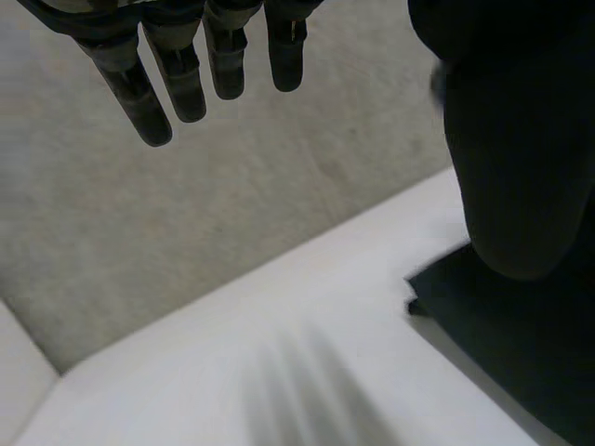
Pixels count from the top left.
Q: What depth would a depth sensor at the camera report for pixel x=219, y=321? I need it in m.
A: roughly 0.551 meters
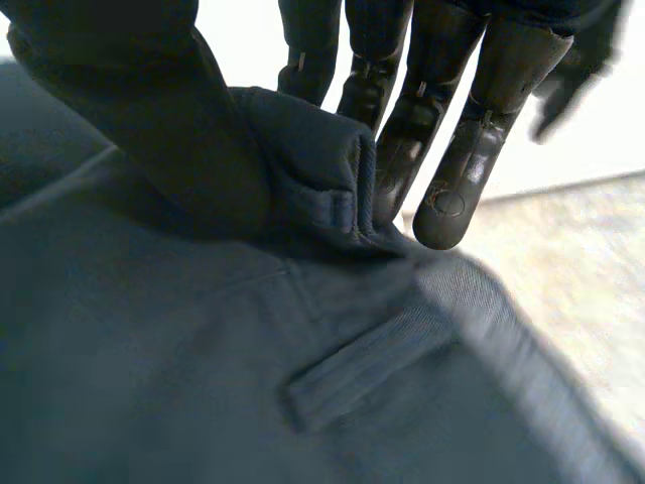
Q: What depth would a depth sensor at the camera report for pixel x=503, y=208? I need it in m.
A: roughly 0.812 meters
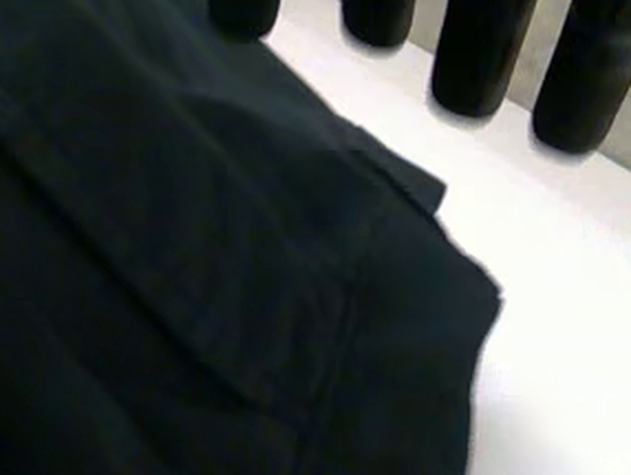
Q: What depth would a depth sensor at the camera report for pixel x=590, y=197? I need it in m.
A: roughly 0.546 meters
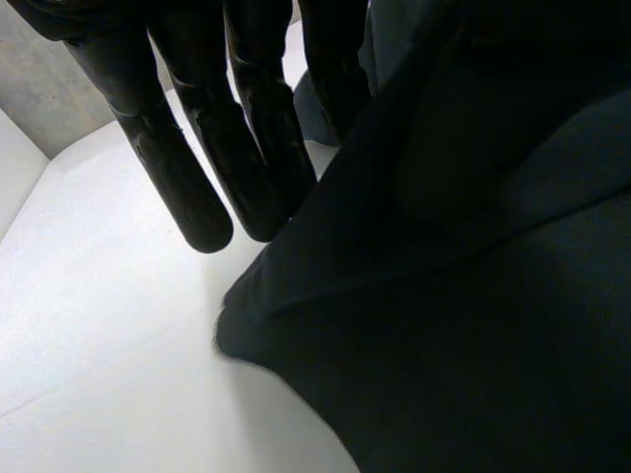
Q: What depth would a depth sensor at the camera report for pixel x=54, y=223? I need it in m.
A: roughly 0.425 meters
